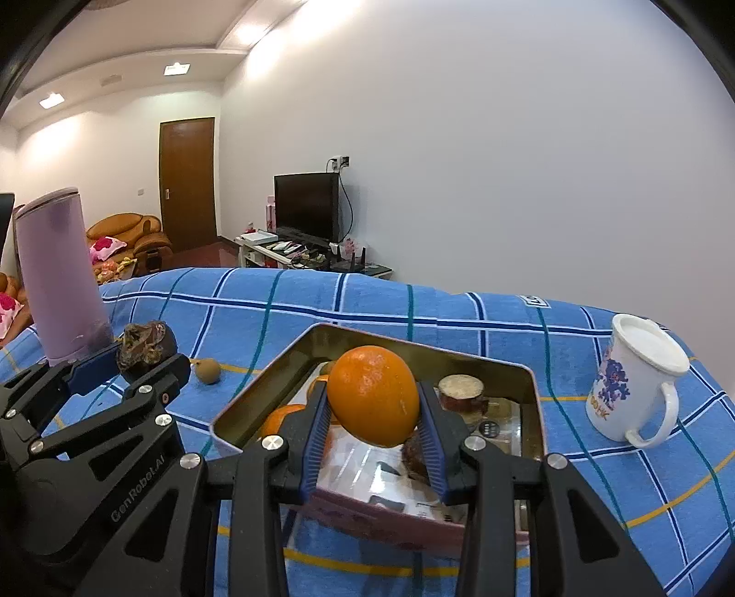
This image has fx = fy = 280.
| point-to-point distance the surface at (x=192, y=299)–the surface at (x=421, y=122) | 1.398 m |
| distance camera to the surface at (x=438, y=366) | 0.240 m |
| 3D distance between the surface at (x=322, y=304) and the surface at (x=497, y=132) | 1.187 m |
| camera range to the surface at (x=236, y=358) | 0.272 m |
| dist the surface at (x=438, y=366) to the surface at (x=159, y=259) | 3.424 m |
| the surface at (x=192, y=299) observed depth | 0.309 m |
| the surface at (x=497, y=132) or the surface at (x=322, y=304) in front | The surface at (x=322, y=304) |
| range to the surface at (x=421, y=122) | 1.184 m |
